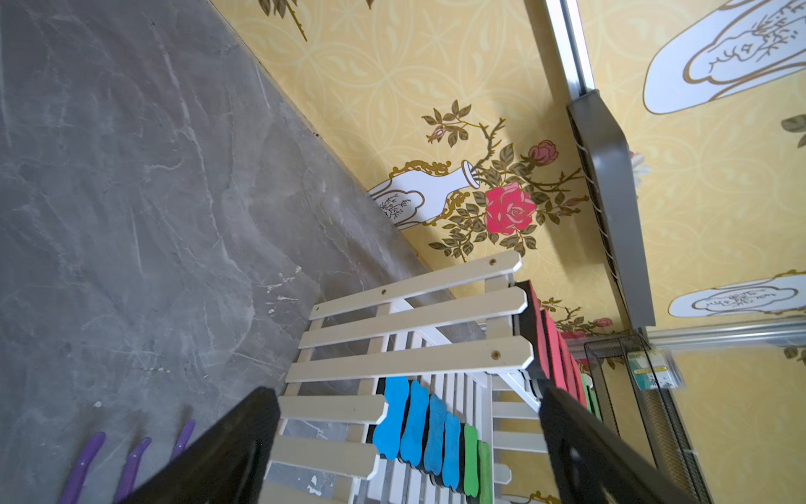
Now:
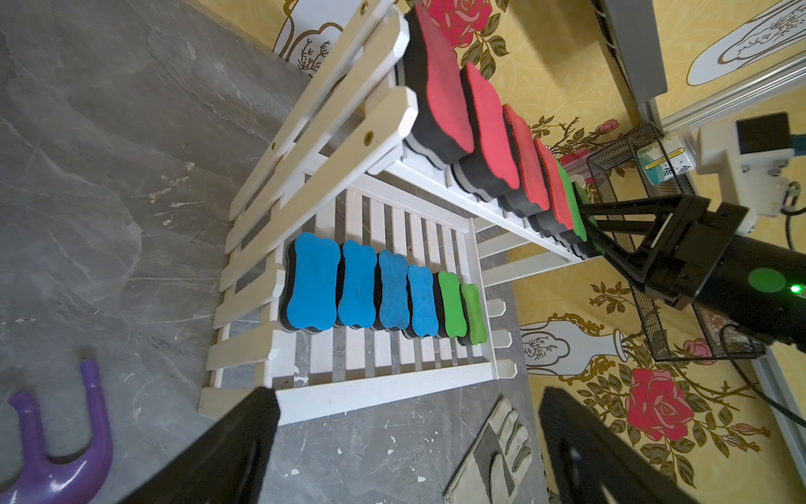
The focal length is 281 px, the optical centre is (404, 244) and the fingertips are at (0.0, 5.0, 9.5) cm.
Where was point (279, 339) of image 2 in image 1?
[376, 464]
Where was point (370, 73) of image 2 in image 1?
[496, 311]
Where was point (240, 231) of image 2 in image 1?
[321, 339]
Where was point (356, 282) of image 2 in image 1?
[414, 419]
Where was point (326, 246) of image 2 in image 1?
[402, 382]
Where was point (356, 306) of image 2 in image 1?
[411, 443]
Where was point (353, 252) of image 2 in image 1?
[416, 391]
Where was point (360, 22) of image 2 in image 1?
[489, 269]
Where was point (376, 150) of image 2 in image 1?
[501, 366]
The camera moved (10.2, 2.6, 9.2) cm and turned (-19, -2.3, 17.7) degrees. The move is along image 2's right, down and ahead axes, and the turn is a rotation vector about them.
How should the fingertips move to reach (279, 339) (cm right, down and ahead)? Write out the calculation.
Match in image 1: (376, 464)
Lens distortion: small
Without the rotation = (376, 464) rotated by (19, 2.3, -17.7) degrees = (435, 339)
Shift in x = 435 - 279 = 156 px
Pixels from centre = 435 - 404 = 31 px
Depth = (focal length × move right - pixels from centre × move ahead) / shift = (281 × 10.2 - 31 × 9.2) / 156 = (2866.2 - 285.2) / 156 = 2581 / 156 = 16.5 cm
Right of the camera ≈ -7.4 cm
Down from the camera ≈ 5.3 cm
Offset = (right, down, depth) - fingertips = (-7.4, 5.3, 16.5) - (0.0, 5.0, 9.5) = (-7.4, 0.3, 7.0) cm
Between the fingers? no
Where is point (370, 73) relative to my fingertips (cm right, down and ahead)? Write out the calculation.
Match in image 1: (496, 311)
Lens distortion: small
Without the rotation = (496, 311) rotated by (19, 2.3, -17.7) degrees = (510, 185)
Shift in x = 510 - 370 = 140 px
Pixels from centre = 510 - 404 = 106 px
Depth = (focal length × move right - pixels from centre × move ahead) / shift = (281 × 10.2 - 106 × 9.2) / 140 = (2866.2 - 975.2) / 140 = 1891 / 140 = 13.5 cm
Right of the camera ≈ -1.7 cm
Down from the camera ≈ -7.7 cm
Offset = (right, down, depth) - fingertips = (-1.7, -7.7, 13.5) - (0.0, 5.0, 9.5) = (-1.7, -12.7, 4.0) cm
Between the fingers? no
